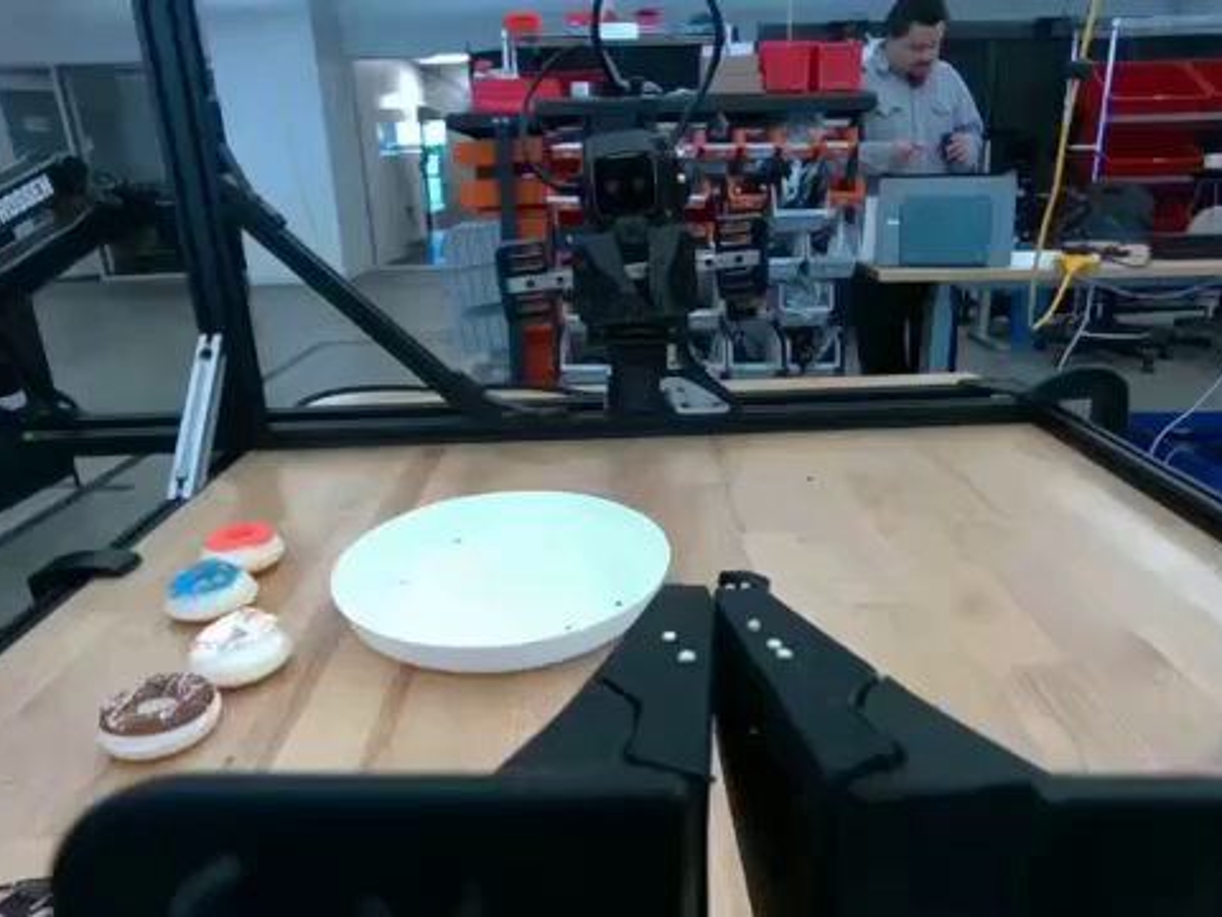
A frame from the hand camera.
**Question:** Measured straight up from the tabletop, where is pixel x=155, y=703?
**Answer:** Approximately 0.7 inches

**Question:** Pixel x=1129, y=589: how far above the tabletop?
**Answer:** Approximately 0.0 inches

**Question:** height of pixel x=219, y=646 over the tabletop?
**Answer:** Approximately 0.7 inches

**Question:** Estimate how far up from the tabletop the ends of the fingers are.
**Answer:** Approximately 7.2 inches

